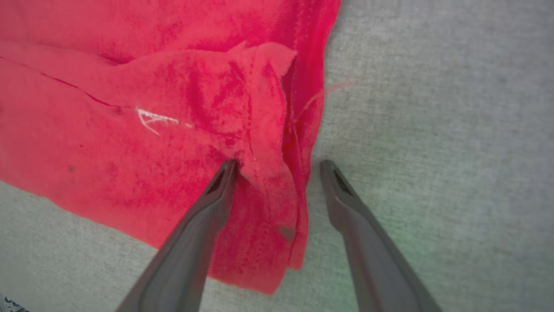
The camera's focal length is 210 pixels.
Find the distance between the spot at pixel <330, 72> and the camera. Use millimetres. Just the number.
92

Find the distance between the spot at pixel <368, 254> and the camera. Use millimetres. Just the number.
63

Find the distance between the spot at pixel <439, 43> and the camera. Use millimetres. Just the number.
84

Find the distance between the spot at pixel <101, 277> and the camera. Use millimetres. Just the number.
127

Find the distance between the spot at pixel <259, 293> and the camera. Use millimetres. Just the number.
106

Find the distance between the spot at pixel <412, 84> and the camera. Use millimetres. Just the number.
87

